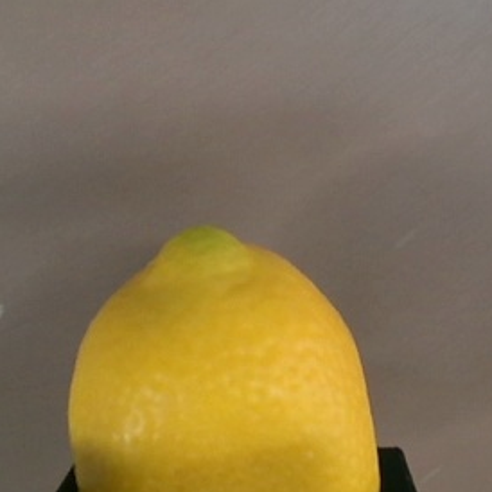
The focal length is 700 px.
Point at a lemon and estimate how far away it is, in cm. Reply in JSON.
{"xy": [221, 433], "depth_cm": 11.5}
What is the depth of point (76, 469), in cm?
13.2
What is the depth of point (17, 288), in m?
0.21
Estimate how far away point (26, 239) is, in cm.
20.9
